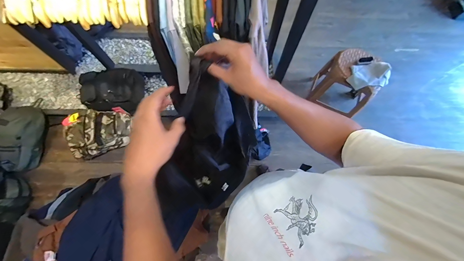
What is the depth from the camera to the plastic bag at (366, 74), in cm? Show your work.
Edges: (346, 79), (390, 73)
Physical size across the line of sight ≈ 29.1 cm
Size in the image = sqrt((390 - 346)^2 + (79 - 73)^2) = 44 px
Focal length ≈ 200 px
Distance = focal length * physical size / size in the image = 200 * 29.1 / 44 = 132.3 cm
